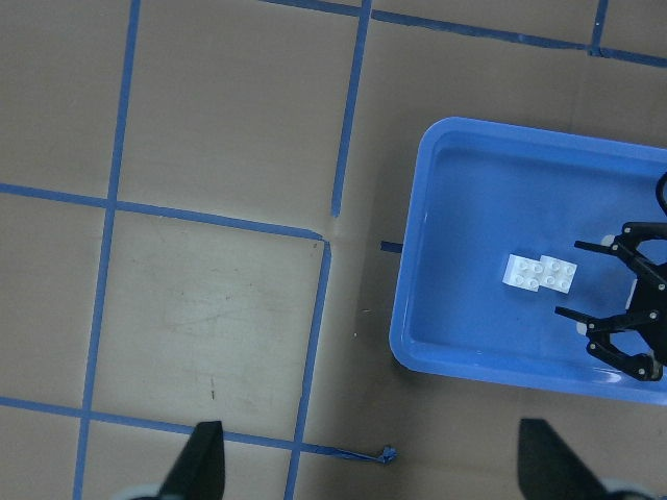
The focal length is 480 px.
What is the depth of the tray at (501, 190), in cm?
49.7
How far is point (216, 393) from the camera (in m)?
0.540
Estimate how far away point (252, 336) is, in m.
0.535
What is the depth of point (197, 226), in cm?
52.5
